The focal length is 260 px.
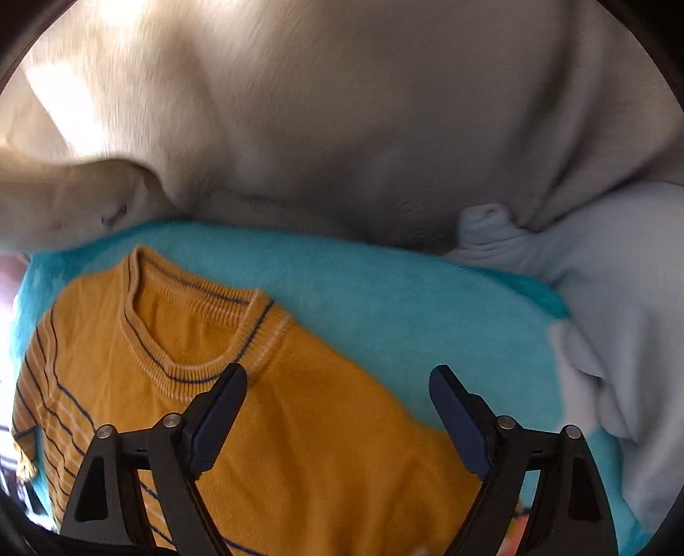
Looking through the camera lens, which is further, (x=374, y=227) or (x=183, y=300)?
(x=374, y=227)

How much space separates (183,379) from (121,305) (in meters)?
0.09

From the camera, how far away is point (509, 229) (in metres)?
0.15

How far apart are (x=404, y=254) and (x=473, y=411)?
10.5cm

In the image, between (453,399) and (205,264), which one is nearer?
(453,399)

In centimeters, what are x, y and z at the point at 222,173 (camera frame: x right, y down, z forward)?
(-7.2, -7.6, 14.2)

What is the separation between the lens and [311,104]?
9.5 cm

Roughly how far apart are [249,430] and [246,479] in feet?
0.10

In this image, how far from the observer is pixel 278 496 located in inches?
3.89

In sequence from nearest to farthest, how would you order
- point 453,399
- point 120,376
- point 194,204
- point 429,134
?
1. point 453,399
2. point 429,134
3. point 120,376
4. point 194,204

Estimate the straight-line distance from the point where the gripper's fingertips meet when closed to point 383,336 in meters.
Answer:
0.03

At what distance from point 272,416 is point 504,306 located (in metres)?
0.14

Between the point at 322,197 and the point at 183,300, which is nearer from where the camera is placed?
the point at 183,300

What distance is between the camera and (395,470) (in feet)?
0.32

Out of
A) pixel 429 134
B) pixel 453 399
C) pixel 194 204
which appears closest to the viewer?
pixel 453 399

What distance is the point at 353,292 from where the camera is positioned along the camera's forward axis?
144mm

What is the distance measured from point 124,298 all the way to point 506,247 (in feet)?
0.93

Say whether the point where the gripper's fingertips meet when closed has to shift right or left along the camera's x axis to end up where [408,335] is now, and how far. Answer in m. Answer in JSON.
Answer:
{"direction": "right", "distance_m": 0.035}

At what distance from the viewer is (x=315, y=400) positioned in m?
0.11

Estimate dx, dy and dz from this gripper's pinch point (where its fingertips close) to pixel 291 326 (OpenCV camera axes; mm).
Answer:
(-25, -20, 4)

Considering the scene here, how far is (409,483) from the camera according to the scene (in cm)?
9.3

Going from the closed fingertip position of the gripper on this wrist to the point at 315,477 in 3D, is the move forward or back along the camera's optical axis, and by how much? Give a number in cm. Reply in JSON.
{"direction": "back", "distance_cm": 3.1}

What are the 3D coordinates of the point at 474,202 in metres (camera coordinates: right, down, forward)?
(0.093, -0.062, 0.153)

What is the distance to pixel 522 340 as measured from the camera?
0.12m

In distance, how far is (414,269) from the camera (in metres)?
0.15

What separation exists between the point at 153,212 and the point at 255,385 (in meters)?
0.20

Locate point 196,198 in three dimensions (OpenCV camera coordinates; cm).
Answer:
(-10.4, -7.0, 16.5)
